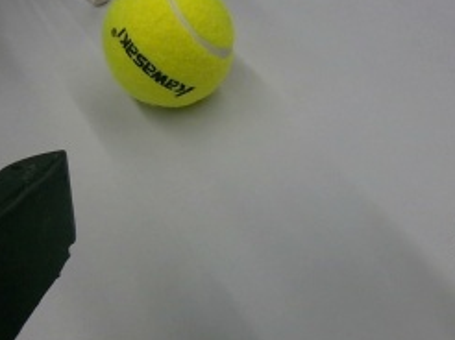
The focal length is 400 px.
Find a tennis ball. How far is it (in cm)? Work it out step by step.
Location: (169, 36)
Opposite edges: (102, 39), (232, 39)
Apparent span = 232 − 102 = 130 px
Physical span ≈ 6.1 cm
Distance = focal length × physical span / apparent span = 400 × 6.1 / 130 = 18.8 cm
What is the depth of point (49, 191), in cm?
7.7
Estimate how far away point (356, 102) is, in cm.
23.5
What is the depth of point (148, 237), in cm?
17.9
